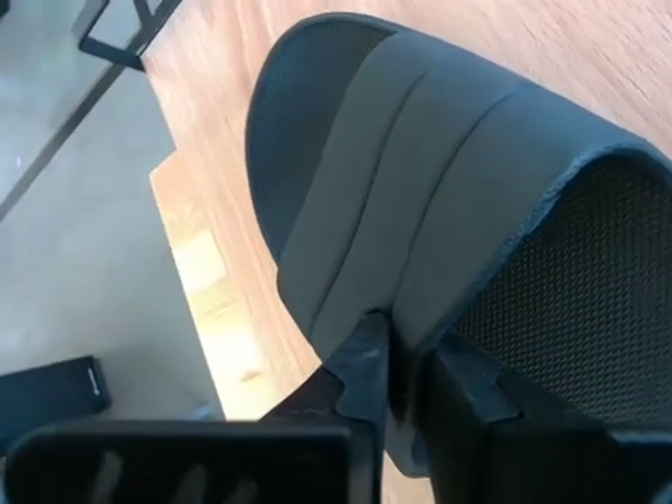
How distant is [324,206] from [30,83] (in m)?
2.525

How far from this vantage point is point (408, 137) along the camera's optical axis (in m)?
0.116

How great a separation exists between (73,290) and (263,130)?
2035 mm

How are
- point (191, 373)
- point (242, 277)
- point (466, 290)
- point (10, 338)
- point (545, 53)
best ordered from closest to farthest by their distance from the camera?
1. point (466, 290)
2. point (545, 53)
3. point (242, 277)
4. point (191, 373)
5. point (10, 338)

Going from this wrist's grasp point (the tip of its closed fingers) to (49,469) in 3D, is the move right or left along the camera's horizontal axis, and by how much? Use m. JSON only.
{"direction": "left", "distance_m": 0.035}

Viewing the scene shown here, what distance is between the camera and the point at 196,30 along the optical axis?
40.6 centimetres

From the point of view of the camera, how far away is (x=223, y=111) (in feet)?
1.271

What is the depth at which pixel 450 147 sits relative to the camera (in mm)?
106

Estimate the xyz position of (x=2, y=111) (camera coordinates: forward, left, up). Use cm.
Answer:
(223.5, 163.4, 68.9)

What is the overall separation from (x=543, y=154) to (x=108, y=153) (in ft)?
6.461

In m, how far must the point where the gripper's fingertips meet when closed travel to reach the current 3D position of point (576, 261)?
0.062

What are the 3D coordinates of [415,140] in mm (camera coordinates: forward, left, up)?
(114, -20, 28)

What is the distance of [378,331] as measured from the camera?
0.092m

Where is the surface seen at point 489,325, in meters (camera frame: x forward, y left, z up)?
(0.135, -0.046, -0.022)

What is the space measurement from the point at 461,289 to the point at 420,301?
0.011 meters

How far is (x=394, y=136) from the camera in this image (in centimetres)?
11.9

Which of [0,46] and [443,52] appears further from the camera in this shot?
[0,46]

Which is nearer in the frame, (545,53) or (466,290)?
(466,290)

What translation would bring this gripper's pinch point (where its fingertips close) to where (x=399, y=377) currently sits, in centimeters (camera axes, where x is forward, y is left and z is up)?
(-1.3, -0.1, -0.7)

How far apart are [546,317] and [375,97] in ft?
0.264

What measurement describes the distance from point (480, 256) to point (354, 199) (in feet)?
0.148

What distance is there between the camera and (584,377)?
5.01 inches

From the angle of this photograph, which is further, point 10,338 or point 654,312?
point 10,338

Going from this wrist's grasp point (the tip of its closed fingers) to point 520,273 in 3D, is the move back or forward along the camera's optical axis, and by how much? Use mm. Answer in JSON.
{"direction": "forward", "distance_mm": 23}

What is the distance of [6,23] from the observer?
86.78 inches

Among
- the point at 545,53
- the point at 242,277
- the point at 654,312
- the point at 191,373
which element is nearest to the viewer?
the point at 654,312

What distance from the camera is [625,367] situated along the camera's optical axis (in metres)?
0.125
